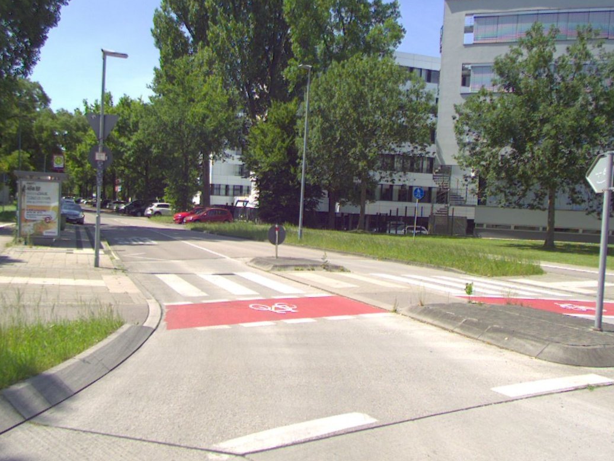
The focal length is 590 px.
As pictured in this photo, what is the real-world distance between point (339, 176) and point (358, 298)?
35.2 meters

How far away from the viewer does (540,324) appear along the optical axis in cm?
807

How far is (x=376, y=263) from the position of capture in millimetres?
19858

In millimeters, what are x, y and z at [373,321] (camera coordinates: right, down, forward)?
(934, 1271, 8635)

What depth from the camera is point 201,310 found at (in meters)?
9.16

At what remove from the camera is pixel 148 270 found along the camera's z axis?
14338 mm

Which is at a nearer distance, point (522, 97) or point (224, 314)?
point (224, 314)

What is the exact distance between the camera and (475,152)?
33.5 metres

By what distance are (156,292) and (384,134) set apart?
30.9 metres

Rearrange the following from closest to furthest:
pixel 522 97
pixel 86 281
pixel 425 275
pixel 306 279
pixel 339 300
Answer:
1. pixel 339 300
2. pixel 86 281
3. pixel 306 279
4. pixel 425 275
5. pixel 522 97

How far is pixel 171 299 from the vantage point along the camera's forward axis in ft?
33.1

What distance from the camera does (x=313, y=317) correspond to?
8.80 metres

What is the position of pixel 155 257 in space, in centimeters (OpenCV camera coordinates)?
(-468, 82, 1781)

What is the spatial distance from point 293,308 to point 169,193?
46250mm

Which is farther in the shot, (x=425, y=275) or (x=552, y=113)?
(x=552, y=113)

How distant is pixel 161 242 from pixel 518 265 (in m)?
14.1

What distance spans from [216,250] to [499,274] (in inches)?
370

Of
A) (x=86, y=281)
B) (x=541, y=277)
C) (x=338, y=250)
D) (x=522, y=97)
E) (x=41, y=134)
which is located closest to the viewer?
(x=86, y=281)

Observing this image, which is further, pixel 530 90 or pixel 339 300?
pixel 530 90

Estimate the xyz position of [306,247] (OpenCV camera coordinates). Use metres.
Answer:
(-0.08, 0.75, 26.49)

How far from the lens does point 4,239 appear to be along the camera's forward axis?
1945cm

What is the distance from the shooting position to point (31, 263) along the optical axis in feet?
44.2

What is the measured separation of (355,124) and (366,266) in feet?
82.9
